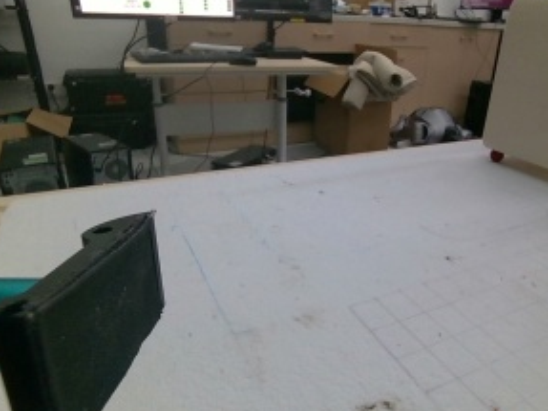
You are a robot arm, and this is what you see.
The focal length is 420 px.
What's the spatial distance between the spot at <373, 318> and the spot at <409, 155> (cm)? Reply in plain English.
The distance separating the spot at <373, 318> and the spot at <409, 155> is roughly 35.4 centimeters.
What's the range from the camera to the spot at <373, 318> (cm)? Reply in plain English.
The camera is separated from the spot at <373, 318> by 24.3 centimeters.
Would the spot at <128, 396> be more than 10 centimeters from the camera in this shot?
Yes.
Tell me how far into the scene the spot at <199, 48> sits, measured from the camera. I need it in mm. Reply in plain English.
In camera coordinates, the spot at <199, 48> has a depth of 1862 millimeters.
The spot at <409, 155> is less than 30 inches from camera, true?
Yes.
